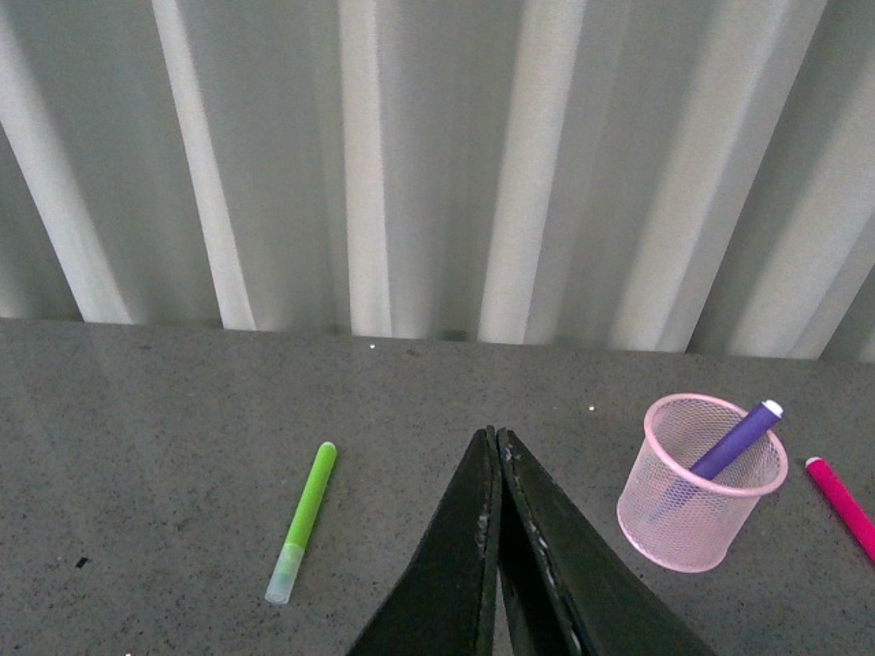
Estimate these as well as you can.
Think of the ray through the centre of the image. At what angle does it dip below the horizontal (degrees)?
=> About 33°
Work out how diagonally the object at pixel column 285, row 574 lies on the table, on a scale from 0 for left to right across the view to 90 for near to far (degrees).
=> About 84°
